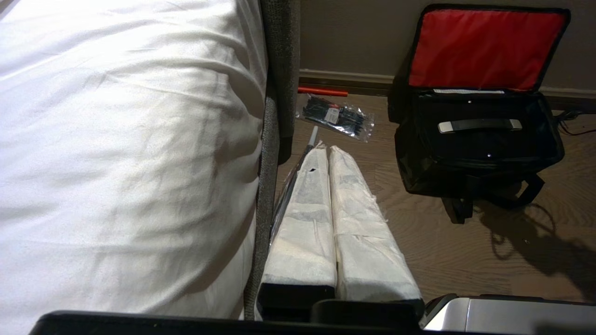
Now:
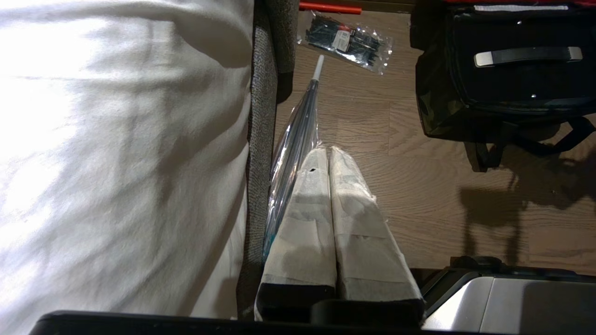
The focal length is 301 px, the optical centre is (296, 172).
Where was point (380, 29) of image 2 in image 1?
[363, 107]
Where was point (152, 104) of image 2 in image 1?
[214, 115]
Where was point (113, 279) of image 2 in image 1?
[188, 207]
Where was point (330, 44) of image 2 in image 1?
[323, 118]
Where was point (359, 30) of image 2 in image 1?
[346, 107]
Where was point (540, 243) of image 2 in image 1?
[522, 290]
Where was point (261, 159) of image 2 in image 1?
[266, 198]
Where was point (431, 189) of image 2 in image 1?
[416, 239]
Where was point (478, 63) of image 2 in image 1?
[442, 130]
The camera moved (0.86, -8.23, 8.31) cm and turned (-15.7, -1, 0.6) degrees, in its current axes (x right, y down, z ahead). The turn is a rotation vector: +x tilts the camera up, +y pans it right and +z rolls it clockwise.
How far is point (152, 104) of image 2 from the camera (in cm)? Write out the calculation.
In image 1: (214, 115)
Lens distortion: small
Corrected for the turn = (214, 115) rotated by (15.7, 1, -0.6) degrees = (211, 24)
Disparity in y = 24 − 104 = -80 px
Pixels from centre = 24 − 172 = -148 px
Depth = (focal length × move down − pixels from centre × move ahead) ÷ disparity = (301 × (-8.23) − (-148) × 8.31) ÷ (-80) = (-2477.23 − (-1229.88)) ÷ (-80) = -1247.35 ÷ (-80) = 15.6 cm
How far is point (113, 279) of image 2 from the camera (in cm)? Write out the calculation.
In image 1: (188, 207)
Lens distortion: small
Corrected for the turn = (188, 207) rotated by (15.7, 1, -0.6) degrees = (193, 125)
Disparity in y = 125 − 279 = -154 px
Pixels from centre = 125 − 172 = -47 px
Depth = (focal length × move down − pixels from centre × move ahead) ÷ disparity = (301 × (-8.23) − (-47) × 8.31) ÷ (-154) = (-2477.23 − (-390.57)) ÷ (-154) = -2086.66 ÷ (-154) = 13.5 cm
